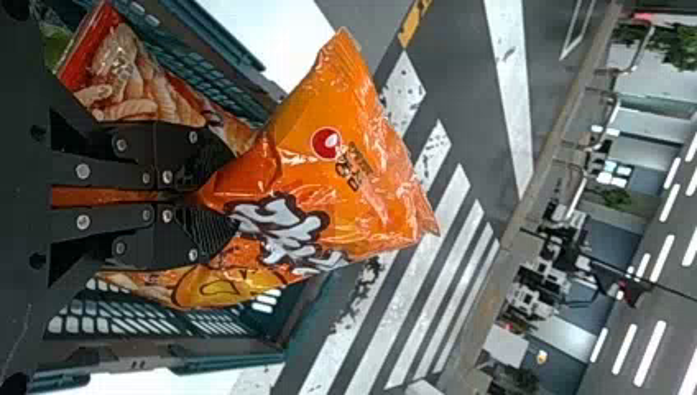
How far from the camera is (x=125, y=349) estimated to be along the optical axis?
21.5cm

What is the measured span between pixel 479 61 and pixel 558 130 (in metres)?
4.12

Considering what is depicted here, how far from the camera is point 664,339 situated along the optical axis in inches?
235.50

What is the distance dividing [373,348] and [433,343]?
1883 mm

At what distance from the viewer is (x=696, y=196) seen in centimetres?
804.3

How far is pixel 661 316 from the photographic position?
21.743ft

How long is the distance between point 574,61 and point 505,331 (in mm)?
5423

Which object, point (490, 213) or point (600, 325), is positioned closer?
point (490, 213)

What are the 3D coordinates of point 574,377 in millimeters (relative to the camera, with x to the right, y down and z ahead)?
(7370, 5941, 11525)

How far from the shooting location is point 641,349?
692.3 centimetres

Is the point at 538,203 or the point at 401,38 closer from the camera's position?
the point at 401,38

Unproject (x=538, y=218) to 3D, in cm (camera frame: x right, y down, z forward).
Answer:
(337.3, 39.5, 631.4)

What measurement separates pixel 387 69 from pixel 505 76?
1957mm

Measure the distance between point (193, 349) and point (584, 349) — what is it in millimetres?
14765

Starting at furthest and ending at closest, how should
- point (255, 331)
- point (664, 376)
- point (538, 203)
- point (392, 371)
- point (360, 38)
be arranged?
1. point (538, 203)
2. point (664, 376)
3. point (392, 371)
4. point (360, 38)
5. point (255, 331)

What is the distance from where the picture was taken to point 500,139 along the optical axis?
3.83 meters

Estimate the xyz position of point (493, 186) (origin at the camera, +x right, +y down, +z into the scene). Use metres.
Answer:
(1.755, -0.110, 4.301)

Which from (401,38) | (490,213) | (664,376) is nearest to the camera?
(401,38)

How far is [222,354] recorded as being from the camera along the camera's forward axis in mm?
268

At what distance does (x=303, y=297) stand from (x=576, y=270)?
11.25m

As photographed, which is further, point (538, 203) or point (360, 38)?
point (538, 203)

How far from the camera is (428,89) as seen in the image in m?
2.25

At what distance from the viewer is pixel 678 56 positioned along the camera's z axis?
599.5 centimetres
